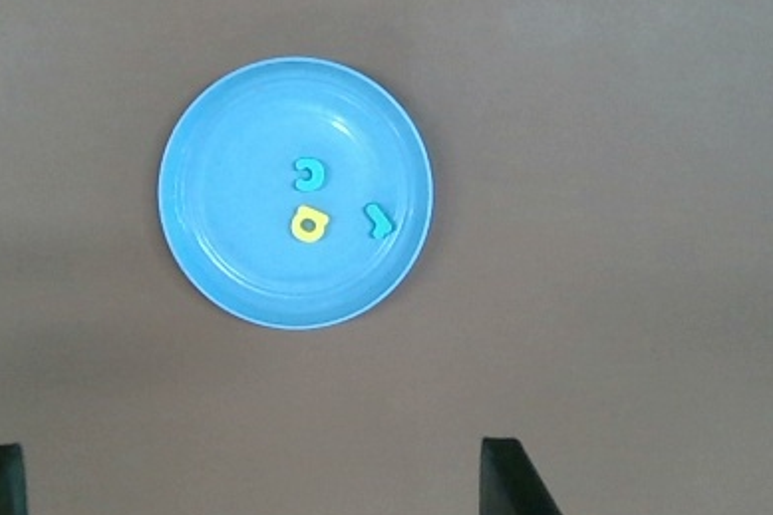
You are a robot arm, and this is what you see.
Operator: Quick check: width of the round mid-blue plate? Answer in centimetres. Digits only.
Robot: 19.7
